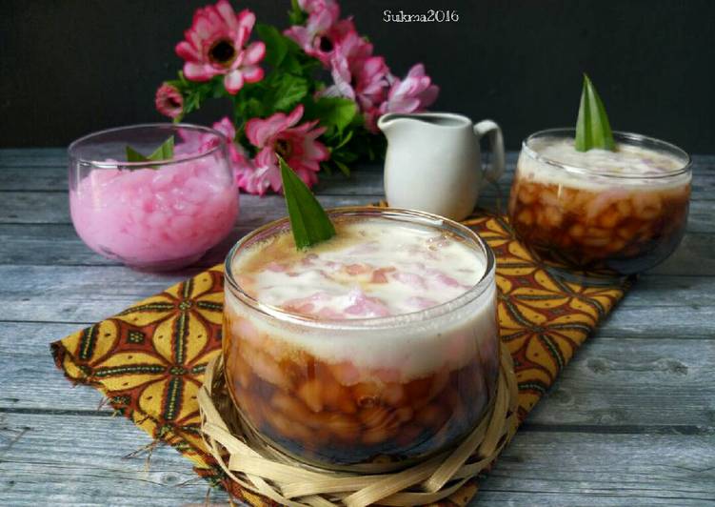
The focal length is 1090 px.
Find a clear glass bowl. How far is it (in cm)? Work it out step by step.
Position in the image: (364, 364)
Edges: (227, 375), (497, 354)
Apparent size = sqrt((497 - 227)**2 + (375 - 354)**2) = 271 px
Actual size ~ 9.3 cm
Distance = focal length * actual size / apparent size = 1090 * 9.3 / 271 = 37.4 cm
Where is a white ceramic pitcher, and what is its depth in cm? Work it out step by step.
Position in the image: (438, 161)
Edges: (385, 158), (503, 165)
Apparent size = sqrt((503 - 385)**2 + (165 - 158)**2) = 118 px
Actual size ~ 7.0 cm
Distance = focal length * actual size / apparent size = 1090 * 7.0 / 118 = 64.7 cm
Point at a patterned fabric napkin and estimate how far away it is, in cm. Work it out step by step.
Position in the image: (189, 340)
Edges: (66, 374), (623, 293)
Apparent size = sqrt((623 - 66)**2 + (374 - 293)**2) = 563 px
Actual size ~ 25.3 cm
Distance = focal length * actual size / apparent size = 1090 * 25.3 / 563 = 49.0 cm
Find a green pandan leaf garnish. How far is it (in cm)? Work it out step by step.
Position in the image: (304, 211)
Edges: (279, 155), (318, 242)
Apparent size = sqrt((318 - 279)**2 + (242 - 155)**2) = 95 px
Actual size ~ 3.7 cm
Distance = focal length * actual size / apparent size = 1090 * 3.7 / 95 = 42.5 cm
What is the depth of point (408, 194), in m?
0.648
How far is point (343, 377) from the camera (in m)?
0.367
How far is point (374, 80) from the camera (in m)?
0.731
